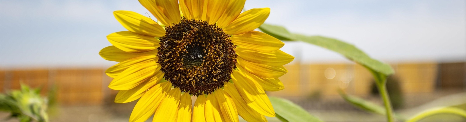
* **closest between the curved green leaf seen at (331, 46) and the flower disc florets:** the flower disc florets
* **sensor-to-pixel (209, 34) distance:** 29.6 centimetres
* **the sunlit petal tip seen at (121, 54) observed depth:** 27.8 centimetres
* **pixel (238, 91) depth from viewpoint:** 29.3 centimetres
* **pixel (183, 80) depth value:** 30.3 centimetres
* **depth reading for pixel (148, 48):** 28.7 centimetres
